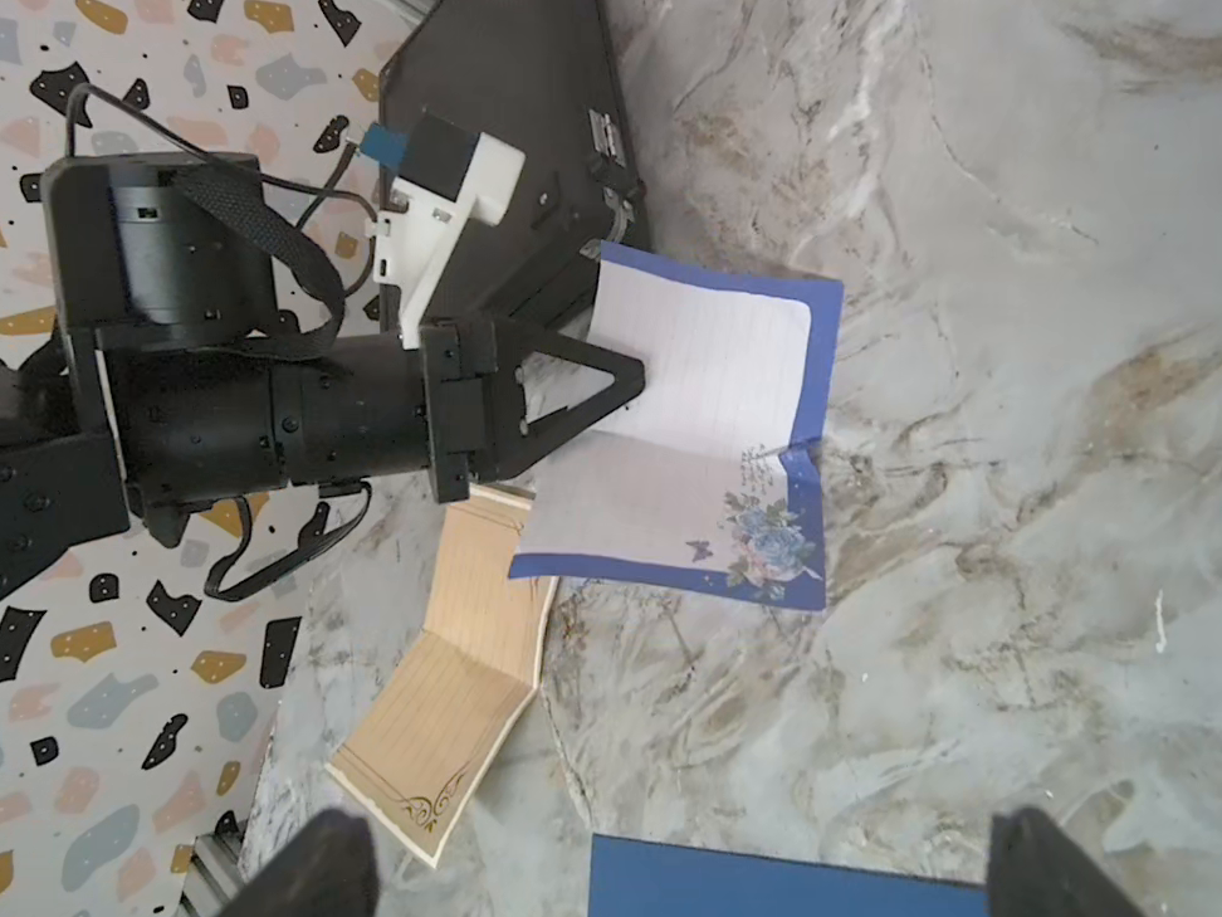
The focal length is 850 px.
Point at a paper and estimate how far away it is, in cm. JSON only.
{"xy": [680, 497], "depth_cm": 38.1}
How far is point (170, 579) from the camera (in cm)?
69.3
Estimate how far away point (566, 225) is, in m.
0.46
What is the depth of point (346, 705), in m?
0.60
